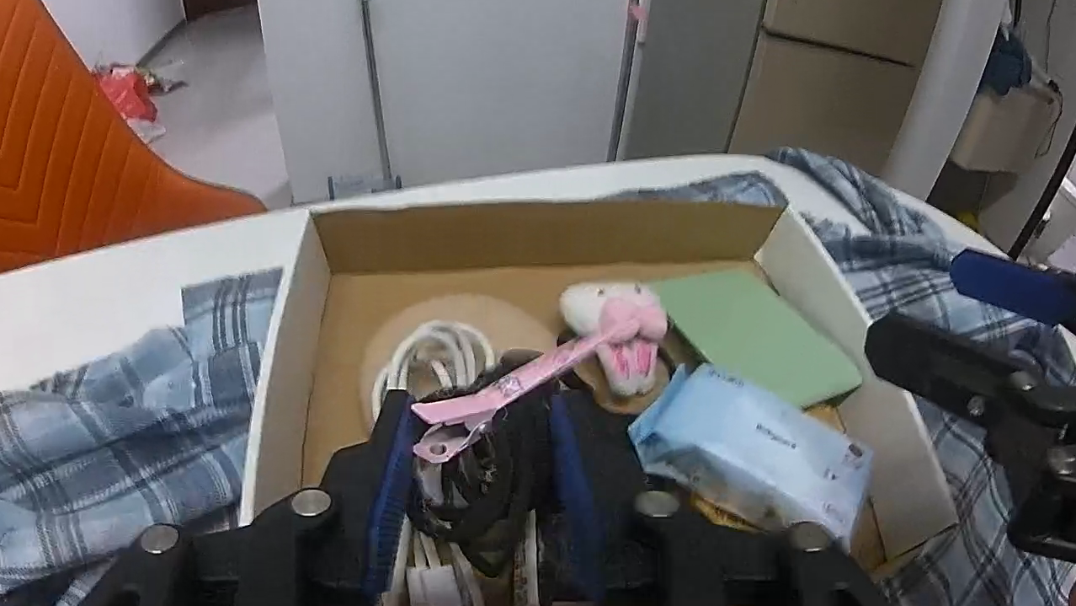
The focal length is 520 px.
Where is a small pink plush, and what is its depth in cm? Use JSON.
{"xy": [627, 313], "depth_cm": 19.9}
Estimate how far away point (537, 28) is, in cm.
116.9
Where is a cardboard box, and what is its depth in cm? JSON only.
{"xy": [360, 263], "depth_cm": 23.7}
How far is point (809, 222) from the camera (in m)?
0.302
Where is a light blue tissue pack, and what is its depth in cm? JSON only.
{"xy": [716, 434], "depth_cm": 13.9}
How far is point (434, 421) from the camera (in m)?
0.114
